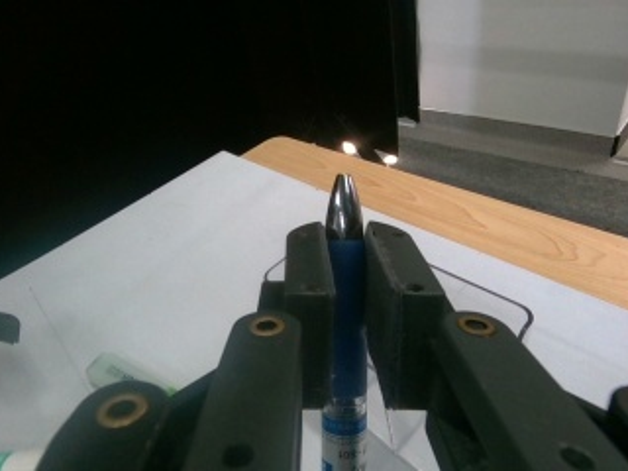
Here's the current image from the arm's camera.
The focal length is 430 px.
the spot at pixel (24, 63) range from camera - 95 cm.
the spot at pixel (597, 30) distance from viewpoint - 129 cm.
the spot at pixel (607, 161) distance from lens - 147 cm.
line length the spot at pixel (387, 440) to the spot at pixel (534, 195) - 136 cm.
